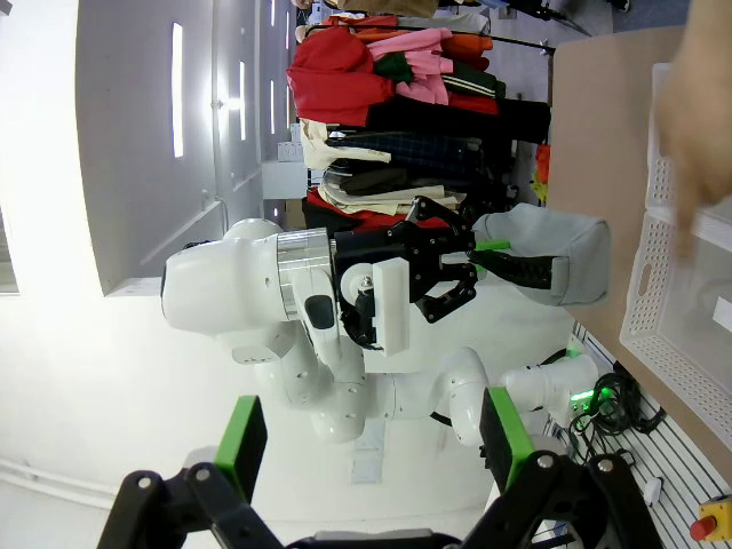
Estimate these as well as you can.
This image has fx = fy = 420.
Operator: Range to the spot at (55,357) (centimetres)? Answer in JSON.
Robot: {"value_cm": 186.0}
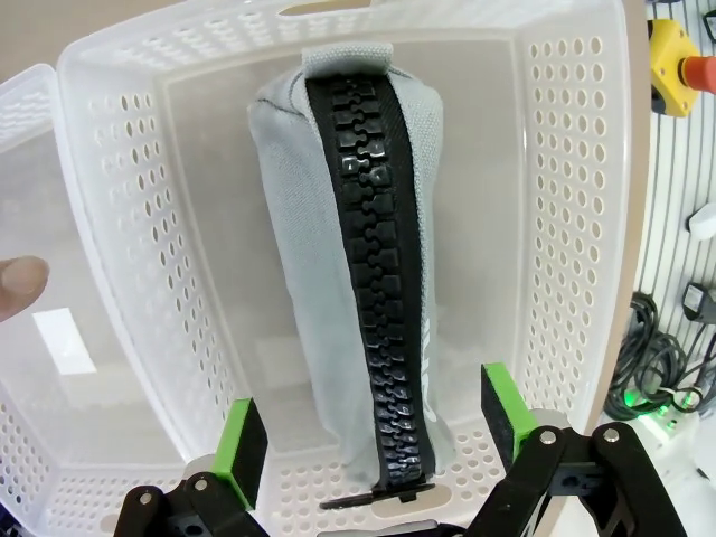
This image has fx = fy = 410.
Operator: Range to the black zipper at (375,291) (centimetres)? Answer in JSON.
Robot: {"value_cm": 14.4}
